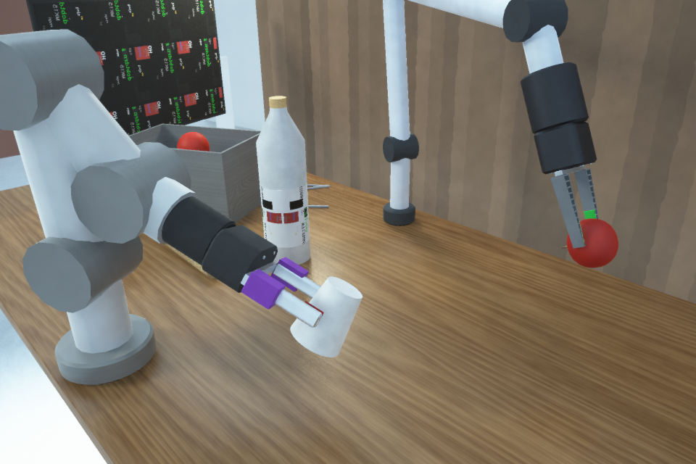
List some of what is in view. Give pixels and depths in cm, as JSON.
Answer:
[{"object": "bottle", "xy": [283, 183], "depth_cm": 97.7}]

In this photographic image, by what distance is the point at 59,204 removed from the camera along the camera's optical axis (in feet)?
2.17

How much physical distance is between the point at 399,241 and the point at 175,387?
0.56 meters

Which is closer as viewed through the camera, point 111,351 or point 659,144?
point 111,351

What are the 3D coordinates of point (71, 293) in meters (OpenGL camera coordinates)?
(-0.348, -0.078, -0.688)

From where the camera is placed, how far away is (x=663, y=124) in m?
1.04

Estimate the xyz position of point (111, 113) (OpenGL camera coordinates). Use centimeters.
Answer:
(-61.9, 31.0, -142.8)

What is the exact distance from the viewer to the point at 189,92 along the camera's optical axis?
1.65m

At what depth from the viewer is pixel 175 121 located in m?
1.62

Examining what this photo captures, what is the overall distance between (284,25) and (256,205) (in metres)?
0.75

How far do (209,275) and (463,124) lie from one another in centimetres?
75.3

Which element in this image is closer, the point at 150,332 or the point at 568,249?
the point at 568,249

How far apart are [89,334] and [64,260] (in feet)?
0.40

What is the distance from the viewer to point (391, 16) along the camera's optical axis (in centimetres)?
108.1

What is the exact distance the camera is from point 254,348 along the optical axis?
81.0 cm

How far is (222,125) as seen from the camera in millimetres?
4430

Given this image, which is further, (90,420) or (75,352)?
(75,352)

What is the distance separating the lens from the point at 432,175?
4.930 feet
